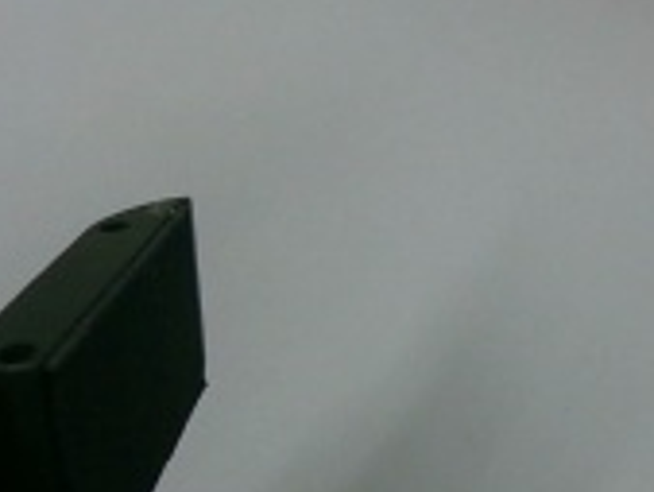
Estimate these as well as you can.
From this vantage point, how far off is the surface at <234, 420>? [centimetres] Roughly 16.0 centimetres
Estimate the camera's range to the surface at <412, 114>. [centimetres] Roughly 20.5 centimetres
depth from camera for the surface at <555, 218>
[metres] Roughly 0.188 metres
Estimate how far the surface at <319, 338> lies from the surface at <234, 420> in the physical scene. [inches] Roughly 0.9 inches
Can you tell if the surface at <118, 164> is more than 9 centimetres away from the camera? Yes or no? Yes
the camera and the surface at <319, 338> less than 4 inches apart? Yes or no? No
